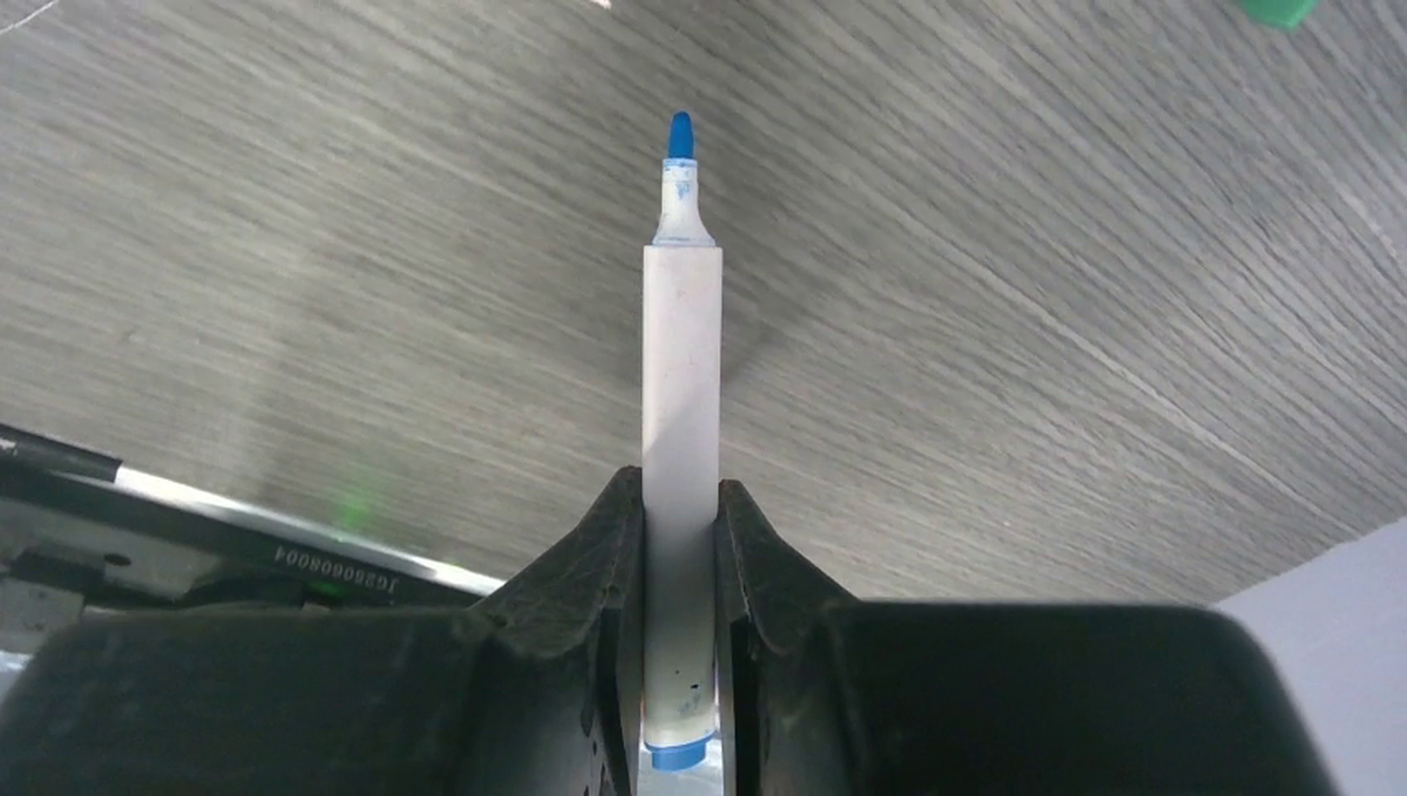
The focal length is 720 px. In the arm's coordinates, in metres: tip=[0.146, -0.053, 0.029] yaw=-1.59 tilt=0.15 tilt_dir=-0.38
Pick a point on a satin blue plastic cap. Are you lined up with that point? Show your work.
Satin blue plastic cap: at (671, 758)
Going straight down, the gripper lands at: (680, 493)
Gap right in the picture ≈ -0.004 m
Gap up in the picture ≈ -0.009 m
Picture right, in the arm's axes = (cos(yaw), sin(yaw)) = (cos(-1.59), sin(-1.59)) = (-0.019, -1.000)
Picture up, in the arm's axes = (-sin(yaw), cos(yaw)) = (1.000, -0.019)
Move = gap right · picture right + gap up · picture up = -0.004 · (-0.019, -1.000) + (-0.009) · (1.000, -0.019) = (-0.009, 0.004) m
New position = tip + move = (0.146, -0.053) + (-0.009, 0.004) = (0.137, -0.049) m
Distance to move = √((-0.009)² + 0.004²) = 0.010 m
Lined up (within 0.02 m)? 0.010 < 0.02, so yes
